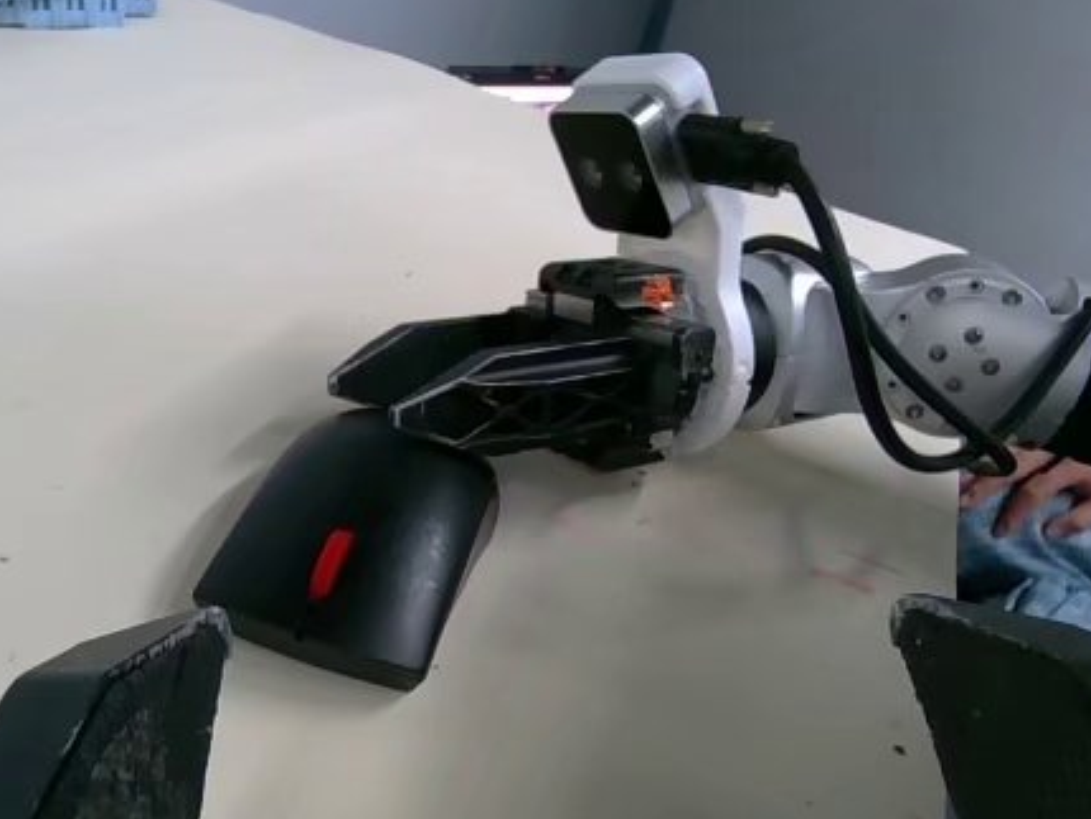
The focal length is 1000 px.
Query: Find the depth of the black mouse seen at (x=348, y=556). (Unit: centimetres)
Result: 24.0
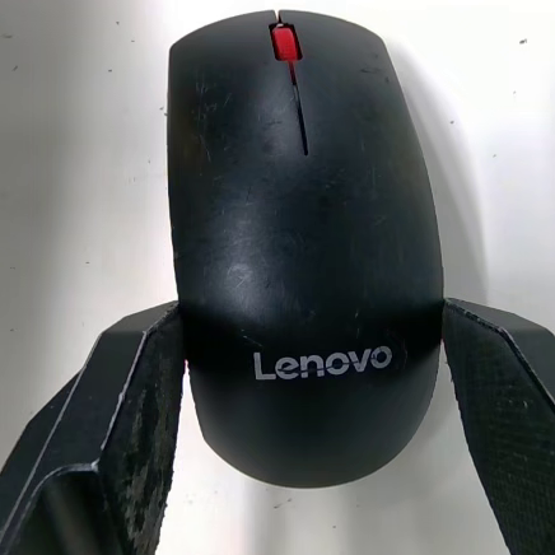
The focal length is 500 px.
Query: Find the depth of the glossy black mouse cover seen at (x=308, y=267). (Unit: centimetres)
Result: 8.8
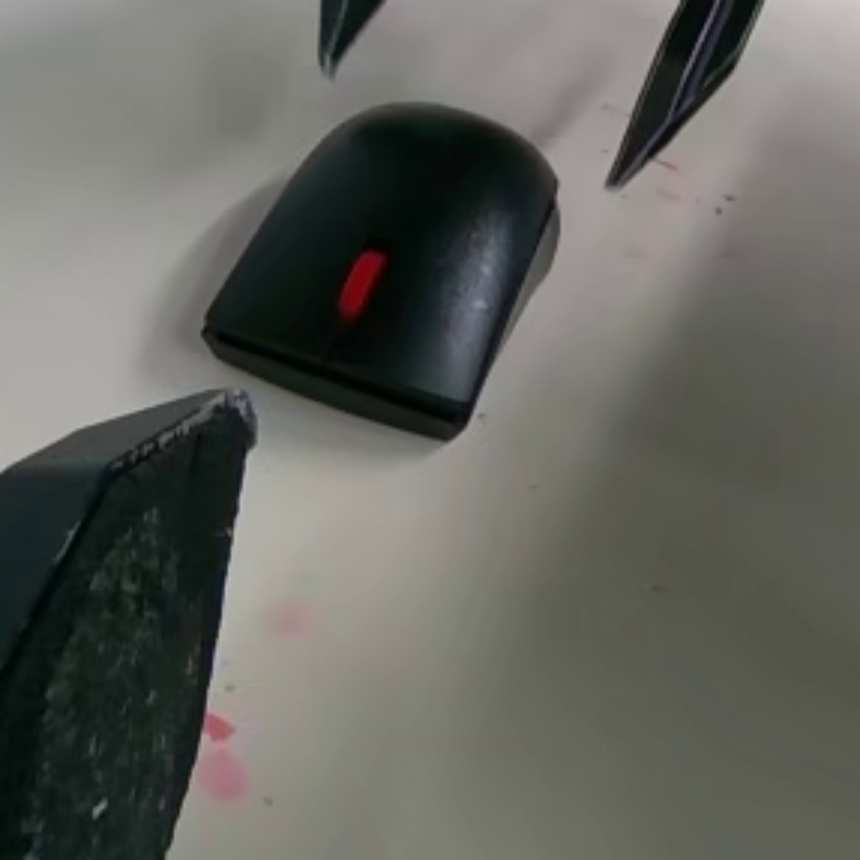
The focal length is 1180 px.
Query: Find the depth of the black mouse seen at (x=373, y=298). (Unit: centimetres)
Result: 24.5
